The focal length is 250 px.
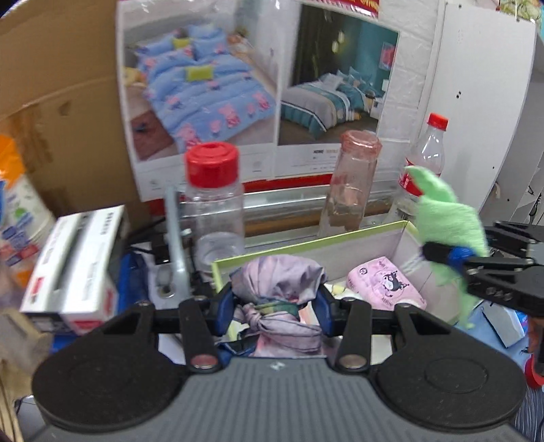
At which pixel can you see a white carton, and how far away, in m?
(75, 265), 0.187 m

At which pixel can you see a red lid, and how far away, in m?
[212, 166], 0.219 m

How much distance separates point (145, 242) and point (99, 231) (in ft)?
0.526

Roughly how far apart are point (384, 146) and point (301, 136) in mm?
197

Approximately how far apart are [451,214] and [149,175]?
0.357m

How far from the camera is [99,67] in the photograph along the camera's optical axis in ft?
0.665

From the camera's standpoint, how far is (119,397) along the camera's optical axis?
38mm

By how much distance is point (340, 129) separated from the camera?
1.288ft

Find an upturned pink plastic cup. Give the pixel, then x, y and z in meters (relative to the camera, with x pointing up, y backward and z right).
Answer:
(354, 184), at (0.055, -0.314, 0.096)

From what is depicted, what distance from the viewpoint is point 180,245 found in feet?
0.791

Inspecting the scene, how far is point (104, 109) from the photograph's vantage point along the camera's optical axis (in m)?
0.240

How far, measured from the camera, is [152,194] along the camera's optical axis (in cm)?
33.0

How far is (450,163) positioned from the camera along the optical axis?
397 millimetres

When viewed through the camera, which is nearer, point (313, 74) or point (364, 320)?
point (364, 320)

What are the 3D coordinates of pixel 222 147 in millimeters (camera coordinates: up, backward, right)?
(80, -242, -57)

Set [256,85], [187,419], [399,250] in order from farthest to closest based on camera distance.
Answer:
[399,250] → [256,85] → [187,419]

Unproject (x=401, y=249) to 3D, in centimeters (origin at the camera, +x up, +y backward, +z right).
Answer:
(-3.4, -36.0, 18.8)

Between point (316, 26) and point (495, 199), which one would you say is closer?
point (316, 26)

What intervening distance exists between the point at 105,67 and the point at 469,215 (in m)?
0.422

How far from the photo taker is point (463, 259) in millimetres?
169

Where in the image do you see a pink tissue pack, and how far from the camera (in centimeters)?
(384, 284), 31.8 centimeters

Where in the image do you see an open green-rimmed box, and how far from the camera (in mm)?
[307,245], 294 mm
